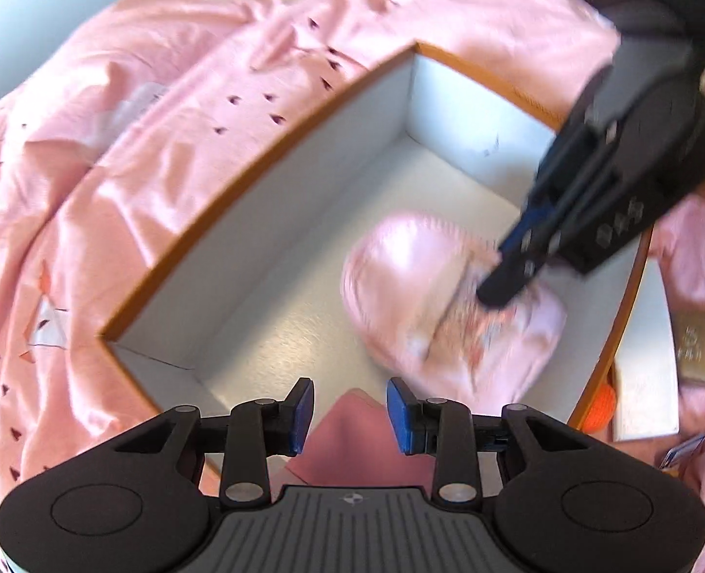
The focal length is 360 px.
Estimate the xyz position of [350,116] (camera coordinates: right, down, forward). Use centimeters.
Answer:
(-0.1, -11.5, 22.9)

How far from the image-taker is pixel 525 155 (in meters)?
0.249

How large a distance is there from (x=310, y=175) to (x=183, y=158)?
14.8cm

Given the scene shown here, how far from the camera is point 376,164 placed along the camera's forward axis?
0.305 metres

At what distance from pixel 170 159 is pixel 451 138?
25.5cm

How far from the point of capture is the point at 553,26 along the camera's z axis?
254 mm

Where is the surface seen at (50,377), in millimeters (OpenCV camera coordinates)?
(-252, 72, 219)

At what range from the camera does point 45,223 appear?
0.306 meters

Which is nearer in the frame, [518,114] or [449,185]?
[518,114]

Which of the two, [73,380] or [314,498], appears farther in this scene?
[73,380]

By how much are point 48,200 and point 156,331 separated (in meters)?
0.299

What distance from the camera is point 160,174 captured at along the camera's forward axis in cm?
29.3

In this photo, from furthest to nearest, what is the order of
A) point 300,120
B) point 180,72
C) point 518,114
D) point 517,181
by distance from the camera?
1. point 180,72
2. point 517,181
3. point 518,114
4. point 300,120

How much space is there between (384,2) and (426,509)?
1.652ft

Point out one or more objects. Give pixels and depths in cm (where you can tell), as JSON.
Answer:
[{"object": "white panel", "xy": [648, 364], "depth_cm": 21.2}, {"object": "orange ball", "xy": [604, 408]}, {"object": "tan packet", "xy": [696, 350]}, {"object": "box", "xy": [234, 179], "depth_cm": 17.6}]

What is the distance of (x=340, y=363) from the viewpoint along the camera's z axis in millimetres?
248

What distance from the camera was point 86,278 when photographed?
243 millimetres

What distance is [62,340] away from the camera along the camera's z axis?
0.238 meters
